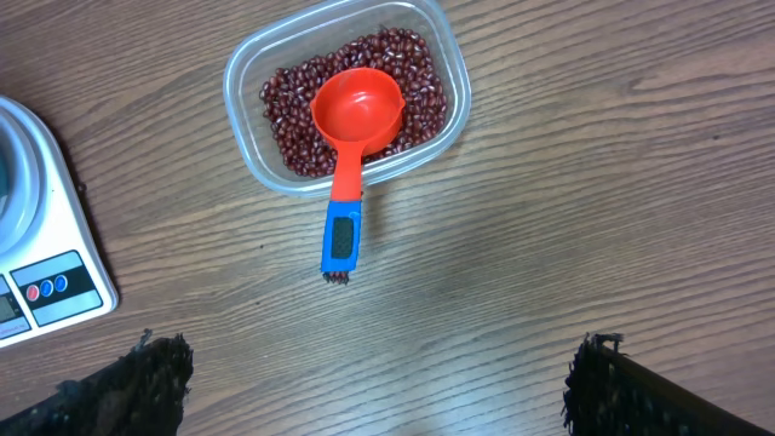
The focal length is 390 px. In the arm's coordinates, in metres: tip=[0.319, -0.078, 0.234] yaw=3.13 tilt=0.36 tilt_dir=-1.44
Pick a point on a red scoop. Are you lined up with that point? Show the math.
Red scoop: at (356, 109)
Going straight down, the gripper lands at: (401, 237)
Offset right in the picture: about -0.034 m
Offset up in the picture: about 0.101 m
Picture right, in the arm's axes = (cos(yaw), sin(yaw)) = (cos(3.13), sin(3.13)) = (-1.000, 0.012)
Picture up, in the arm's axes = (-sin(yaw), cos(yaw)) = (-0.012, -1.000)
Move = offset right * picture right + offset up * picture up = -0.034 * (-1.000, 0.012) + 0.101 * (-0.012, -1.000) = (0.033, -0.101) m
Target = tip + move = (0.319, -0.078) + (0.033, -0.101) = (0.352, -0.179) m
Length of the move = sqrt(0.033^2 + (-0.101)^2) = 0.106 m
Lined up (within 0.02 m)? 0.106 >= 0.02, so no
